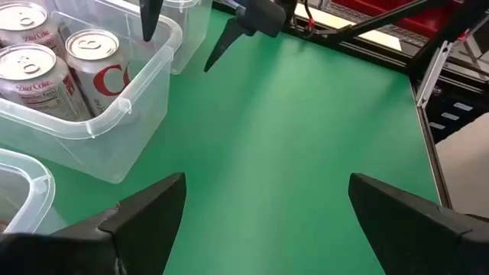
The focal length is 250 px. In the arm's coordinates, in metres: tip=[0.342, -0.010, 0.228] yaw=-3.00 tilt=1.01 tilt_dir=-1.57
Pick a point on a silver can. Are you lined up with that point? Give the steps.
Silver can: pixel (27, 27)
Spot straight below the gripper: (211, 271)
Gap right in the picture ≈ -0.231 m
Gap up in the picture ≈ 0.206 m
Picture right, in the arm's axes = (cos(yaw), sin(yaw)) = (cos(-3.00), sin(-3.00)) = (-0.990, -0.141)
Picture up, in the arm's axes = (-sin(yaw), cos(yaw)) = (0.141, -0.990)
Move = gap right × picture right + gap up × picture up = -0.231 × (-0.990, -0.141) + 0.206 × (0.141, -0.990) = (0.258, -0.171) m
Target = tip + move = (0.342, -0.010) + (0.258, -0.171) = (0.600, -0.181) m
Length of the move = √(0.258² + (-0.171)²) = 0.310 m
Lined up (within 0.02 m)? 0.310 ≥ 0.02, so no
